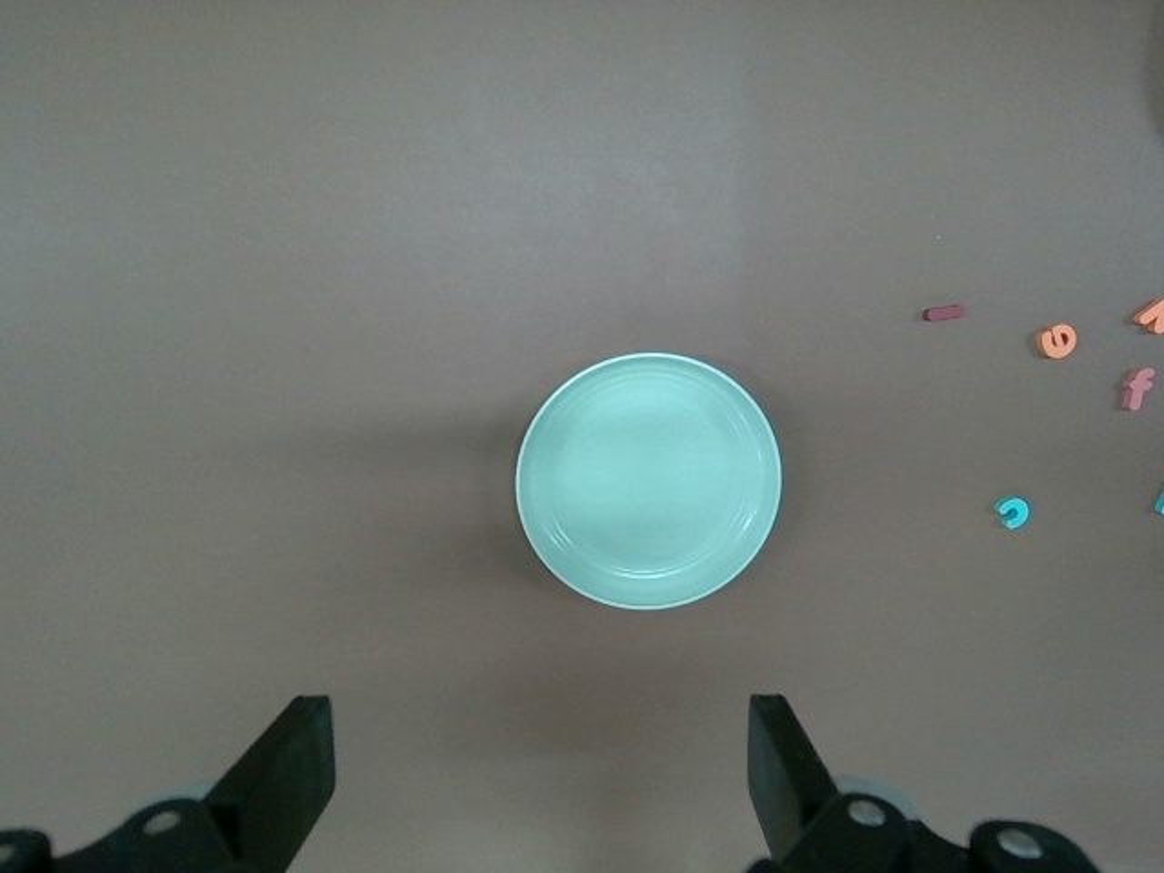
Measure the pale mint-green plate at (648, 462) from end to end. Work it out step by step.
True size ~ 19.5 cm
Edges: (517, 481), (781, 481)
Apparent size = 781 - 517 = 264 px
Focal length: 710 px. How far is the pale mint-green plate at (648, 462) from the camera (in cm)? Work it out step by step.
Depth = focal length * true size / apparent size = 710 * 19.5 / 264 = 52.4 cm
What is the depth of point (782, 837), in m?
0.126
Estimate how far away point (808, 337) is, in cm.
52.6
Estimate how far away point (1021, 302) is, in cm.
52.6
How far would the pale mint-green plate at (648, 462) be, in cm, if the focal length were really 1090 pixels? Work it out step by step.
Depth = focal length * true size / apparent size = 1090 * 19.5 / 264 = 80.5 cm
